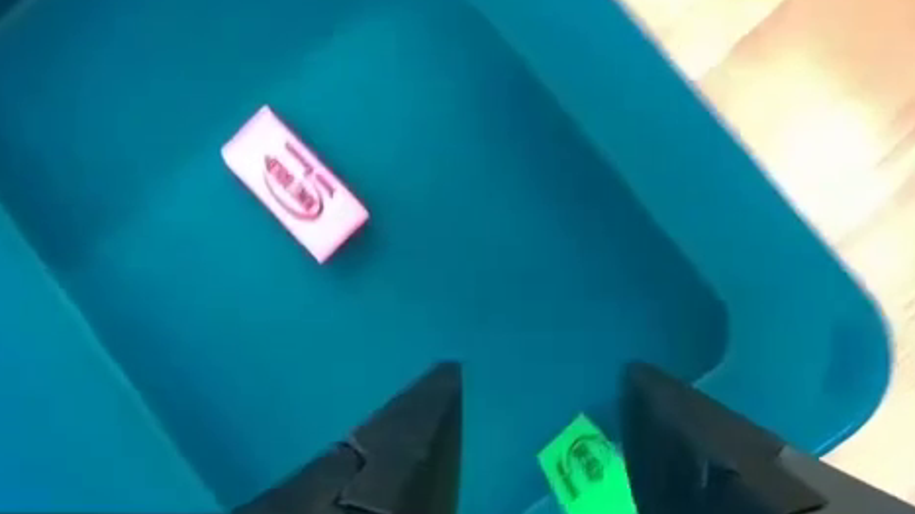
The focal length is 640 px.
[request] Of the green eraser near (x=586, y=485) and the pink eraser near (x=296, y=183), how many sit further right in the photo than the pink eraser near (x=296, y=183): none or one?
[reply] One
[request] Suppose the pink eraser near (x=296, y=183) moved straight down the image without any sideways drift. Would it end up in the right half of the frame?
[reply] No
